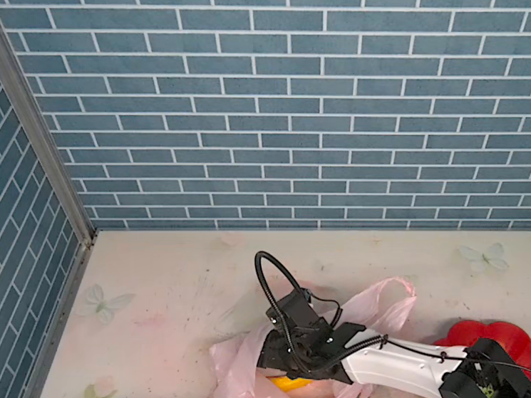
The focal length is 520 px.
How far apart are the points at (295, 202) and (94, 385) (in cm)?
57.4
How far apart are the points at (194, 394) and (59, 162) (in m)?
0.571
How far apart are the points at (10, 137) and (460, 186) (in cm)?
92.0
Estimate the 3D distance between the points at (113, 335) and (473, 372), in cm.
74.6
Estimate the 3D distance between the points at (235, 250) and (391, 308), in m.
0.488
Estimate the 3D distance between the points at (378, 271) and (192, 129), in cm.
49.6
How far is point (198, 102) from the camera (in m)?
1.014
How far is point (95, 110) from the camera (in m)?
1.025
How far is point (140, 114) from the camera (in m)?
1.032
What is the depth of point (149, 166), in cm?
113.1
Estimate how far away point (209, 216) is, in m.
1.246
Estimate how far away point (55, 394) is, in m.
0.971
